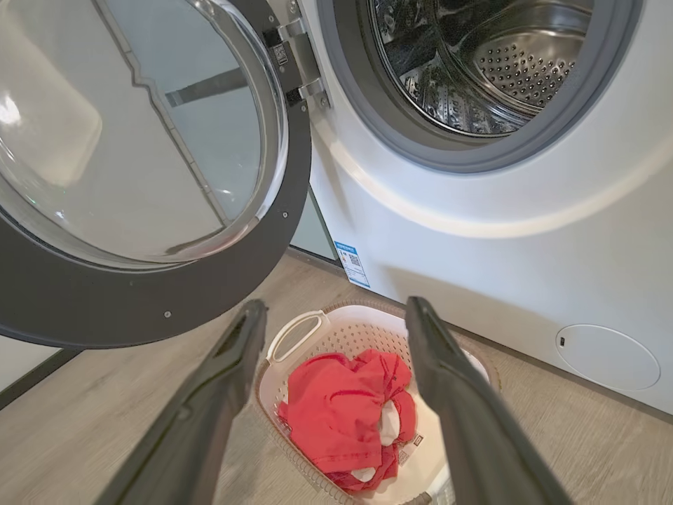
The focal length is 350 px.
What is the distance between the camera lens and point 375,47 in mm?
475

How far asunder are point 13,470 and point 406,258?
34.37 inches

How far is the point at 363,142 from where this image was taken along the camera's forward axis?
501 mm

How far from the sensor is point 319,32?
435 mm

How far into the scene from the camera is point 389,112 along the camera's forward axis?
0.462 meters

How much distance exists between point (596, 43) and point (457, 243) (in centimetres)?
26.3

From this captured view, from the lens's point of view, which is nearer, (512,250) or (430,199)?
(512,250)

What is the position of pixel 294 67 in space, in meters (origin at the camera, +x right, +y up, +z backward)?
(-0.057, 0.249, -0.460)

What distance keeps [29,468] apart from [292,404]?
2.003ft

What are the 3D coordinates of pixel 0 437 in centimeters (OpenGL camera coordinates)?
(-76.6, -42.2, -73.6)

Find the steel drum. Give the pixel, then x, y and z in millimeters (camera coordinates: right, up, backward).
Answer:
(480, 62), at (241, 318, -571)

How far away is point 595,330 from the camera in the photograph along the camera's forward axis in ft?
1.315

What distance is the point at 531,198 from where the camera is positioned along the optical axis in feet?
1.233

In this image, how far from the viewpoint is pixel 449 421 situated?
7.1cm

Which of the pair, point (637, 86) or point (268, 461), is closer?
point (637, 86)

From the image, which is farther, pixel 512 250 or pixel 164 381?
pixel 164 381

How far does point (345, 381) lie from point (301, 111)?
0.380 meters

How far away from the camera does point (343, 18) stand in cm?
42.0
